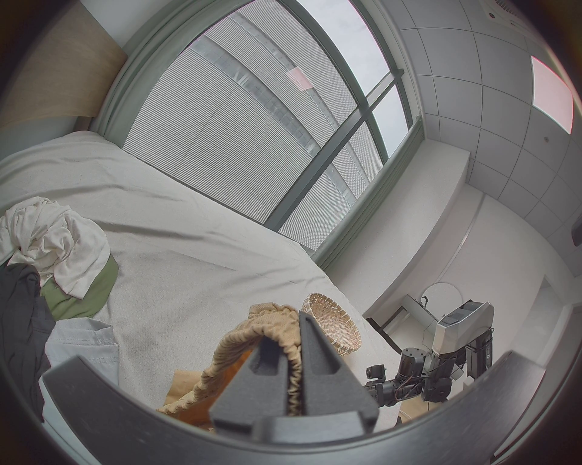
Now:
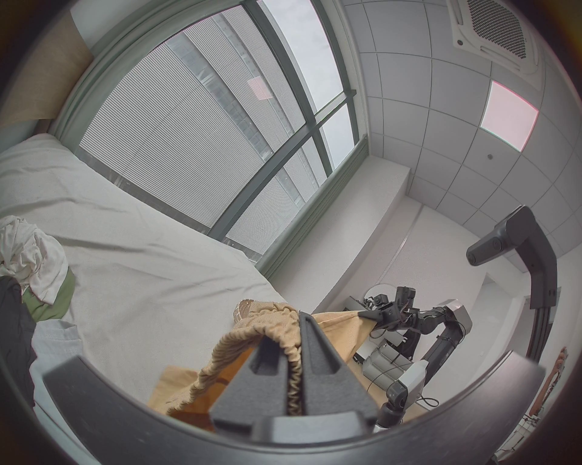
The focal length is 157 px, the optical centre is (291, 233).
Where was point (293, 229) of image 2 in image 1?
[350, 220]
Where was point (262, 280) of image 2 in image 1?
[320, 273]
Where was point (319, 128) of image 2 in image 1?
[372, 111]
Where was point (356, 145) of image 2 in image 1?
[410, 129]
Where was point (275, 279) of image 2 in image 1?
[330, 274]
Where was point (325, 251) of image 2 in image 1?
[383, 244]
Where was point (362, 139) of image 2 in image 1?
[416, 121]
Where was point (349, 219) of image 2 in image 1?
[409, 209]
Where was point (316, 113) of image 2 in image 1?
[366, 95]
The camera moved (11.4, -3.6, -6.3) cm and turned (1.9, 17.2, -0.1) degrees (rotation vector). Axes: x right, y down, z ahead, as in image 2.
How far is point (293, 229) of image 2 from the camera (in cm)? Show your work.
Match in image 1: (350, 220)
Lens distortion: small
Without the rotation = (350, 220) rotated by (-1.9, -17.2, 0.1) degrees = (300, 226)
Shift in x = 300 - 293 = 7 px, too small to triangulate
Depth by eye ~ 202.5 cm
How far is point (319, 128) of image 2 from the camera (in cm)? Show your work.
Match in image 1: (372, 111)
Lens distortion: too large to triangulate
Depth by eye ~ 158.2 cm
